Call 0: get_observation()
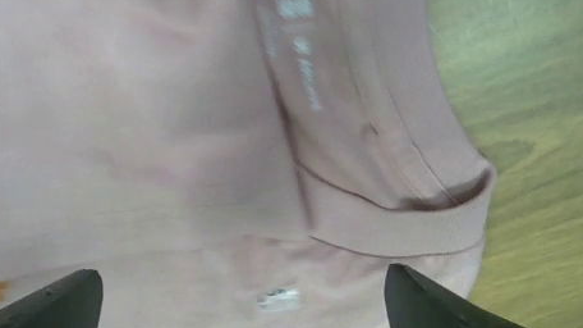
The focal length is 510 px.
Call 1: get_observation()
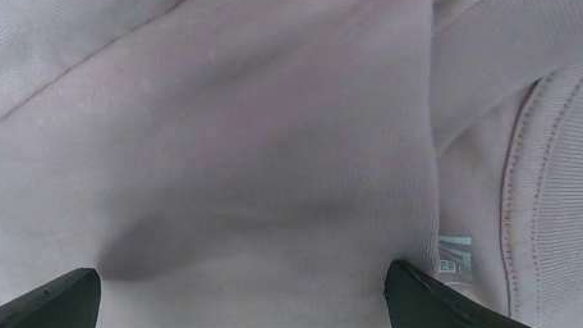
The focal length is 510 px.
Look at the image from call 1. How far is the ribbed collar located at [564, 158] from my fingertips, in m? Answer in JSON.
{"answer_m": 0.092}
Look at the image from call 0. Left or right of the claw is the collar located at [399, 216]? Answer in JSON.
{"answer": "right"}
